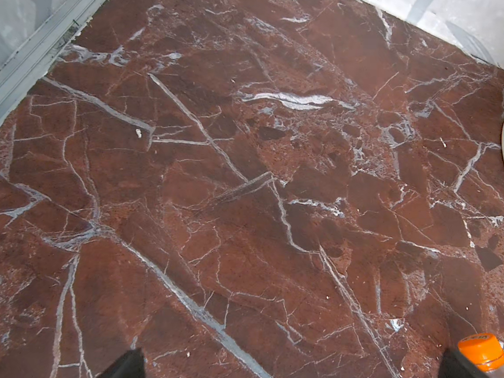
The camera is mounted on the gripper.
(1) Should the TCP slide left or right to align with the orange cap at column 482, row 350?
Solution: My answer: right.
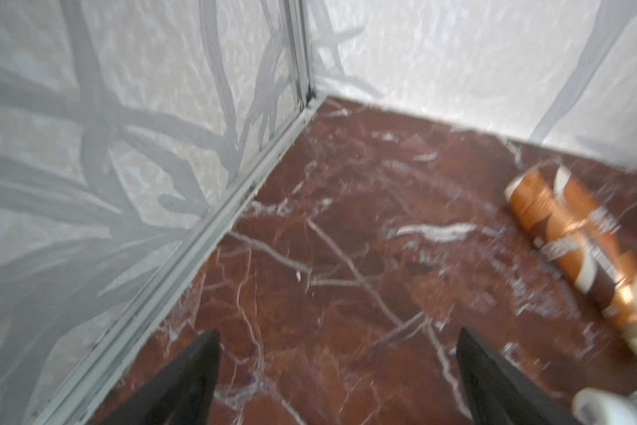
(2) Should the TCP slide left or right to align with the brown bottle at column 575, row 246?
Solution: My answer: right.
